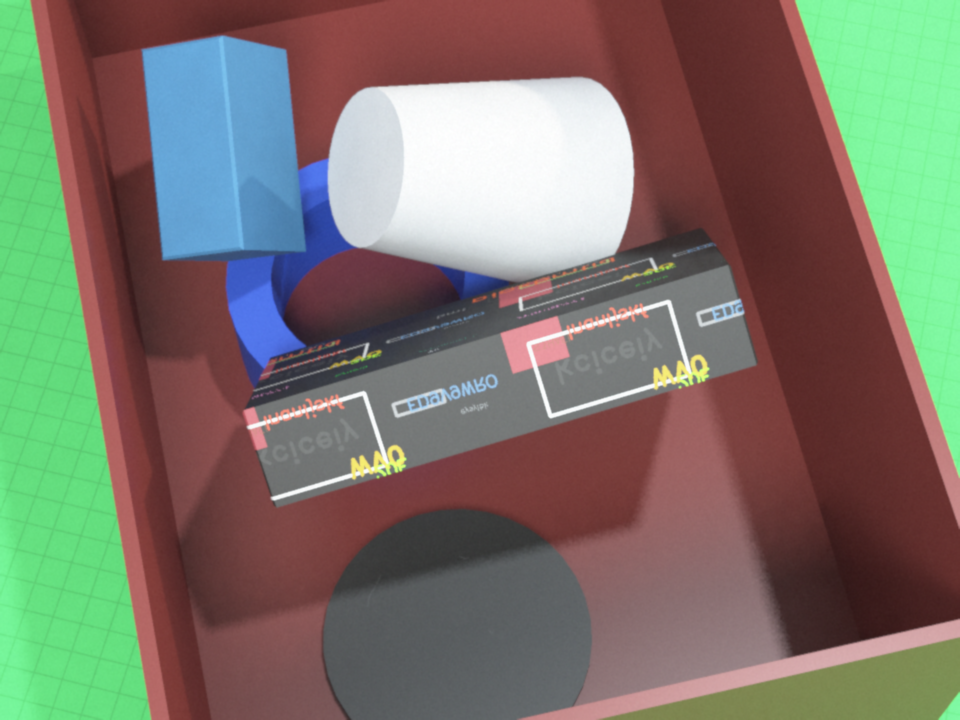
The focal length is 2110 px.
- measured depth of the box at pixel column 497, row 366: 70 centimeters
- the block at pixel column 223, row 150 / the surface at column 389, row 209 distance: 7 centimeters
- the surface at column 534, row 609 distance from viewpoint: 82 centimeters
